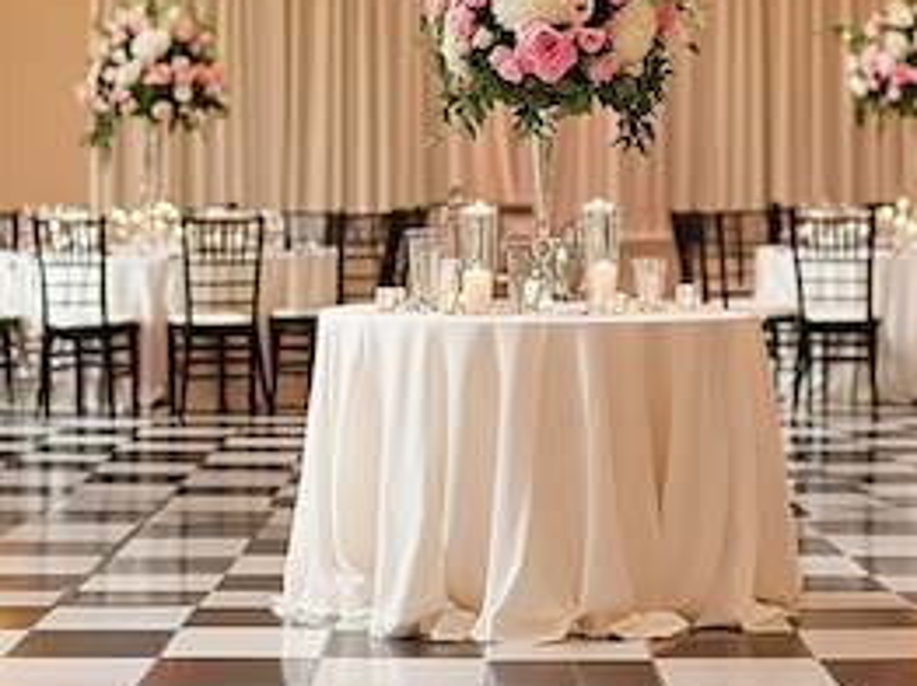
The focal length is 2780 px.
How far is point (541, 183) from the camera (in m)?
6.88
